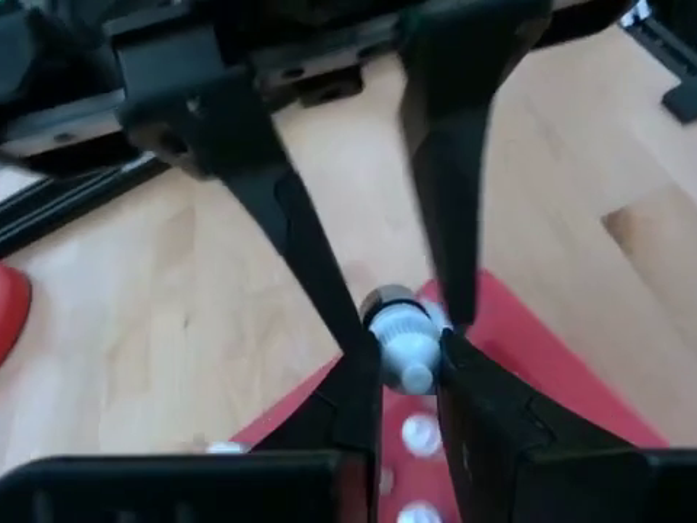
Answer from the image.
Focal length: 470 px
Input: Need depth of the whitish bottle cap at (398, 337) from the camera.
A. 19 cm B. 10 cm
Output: B
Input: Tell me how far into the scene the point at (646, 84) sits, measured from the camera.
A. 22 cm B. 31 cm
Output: B
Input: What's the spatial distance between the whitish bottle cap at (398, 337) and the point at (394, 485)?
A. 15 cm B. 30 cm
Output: A
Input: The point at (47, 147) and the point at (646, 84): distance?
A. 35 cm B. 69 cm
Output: A
